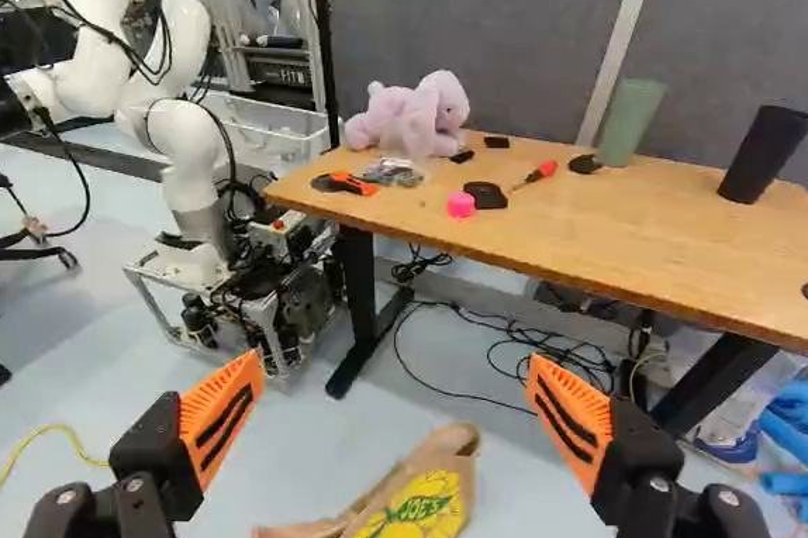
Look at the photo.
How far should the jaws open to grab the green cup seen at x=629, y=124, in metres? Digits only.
0.091

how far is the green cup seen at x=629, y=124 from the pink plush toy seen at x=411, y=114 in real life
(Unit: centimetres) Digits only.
47.0

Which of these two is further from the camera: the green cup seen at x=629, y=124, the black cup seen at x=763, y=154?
green cup

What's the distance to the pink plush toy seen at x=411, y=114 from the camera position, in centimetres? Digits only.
73.5

